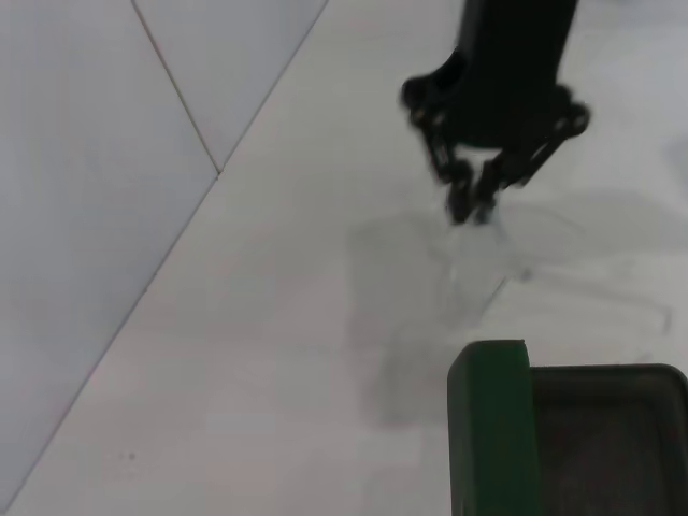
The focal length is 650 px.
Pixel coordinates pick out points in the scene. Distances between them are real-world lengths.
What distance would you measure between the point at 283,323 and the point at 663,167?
0.310 metres

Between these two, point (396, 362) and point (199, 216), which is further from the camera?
point (199, 216)

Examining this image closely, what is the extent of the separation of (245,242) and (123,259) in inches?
3.99

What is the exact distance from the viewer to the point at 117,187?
0.491 meters

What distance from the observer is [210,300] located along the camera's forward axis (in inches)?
20.75

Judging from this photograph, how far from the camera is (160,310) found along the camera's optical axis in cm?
53.3

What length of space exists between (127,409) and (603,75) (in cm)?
48.0

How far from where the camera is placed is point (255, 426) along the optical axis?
1.458 feet

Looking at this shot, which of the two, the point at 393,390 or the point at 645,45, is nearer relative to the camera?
the point at 393,390

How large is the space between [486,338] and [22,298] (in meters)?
0.307

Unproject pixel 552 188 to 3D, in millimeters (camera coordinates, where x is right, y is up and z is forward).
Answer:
(168, 57, 514)

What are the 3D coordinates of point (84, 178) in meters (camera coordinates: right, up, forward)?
(-0.175, 0.057, 0.456)

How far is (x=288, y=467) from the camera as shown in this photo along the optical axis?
16.54 inches

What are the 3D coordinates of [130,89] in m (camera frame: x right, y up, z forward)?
(-0.151, 0.126, 0.482)

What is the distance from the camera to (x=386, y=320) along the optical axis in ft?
1.558

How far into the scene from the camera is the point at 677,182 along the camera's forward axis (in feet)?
1.598

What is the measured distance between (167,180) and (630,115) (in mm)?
385

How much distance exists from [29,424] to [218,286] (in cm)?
16.7

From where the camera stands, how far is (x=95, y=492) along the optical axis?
0.440m

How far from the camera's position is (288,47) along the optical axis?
2.253ft

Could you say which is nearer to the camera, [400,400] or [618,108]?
[400,400]
